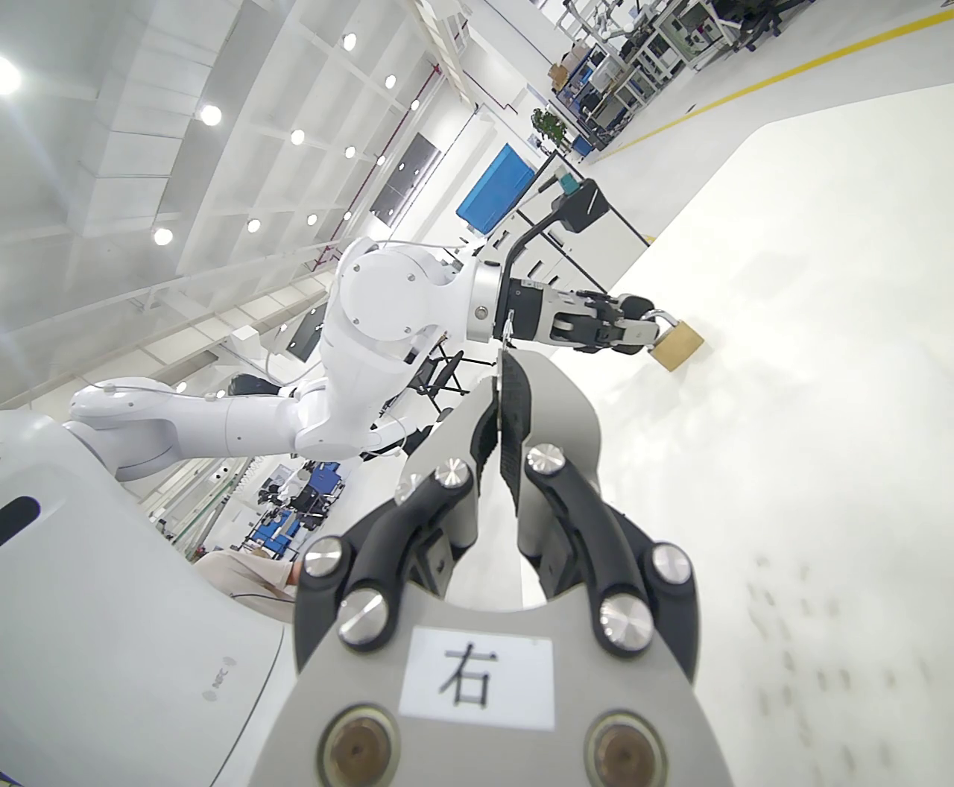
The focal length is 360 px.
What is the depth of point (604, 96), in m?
4.79
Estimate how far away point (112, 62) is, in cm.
224.6
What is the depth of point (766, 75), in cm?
241.2
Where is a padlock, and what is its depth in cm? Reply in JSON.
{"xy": [677, 343], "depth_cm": 34.5}
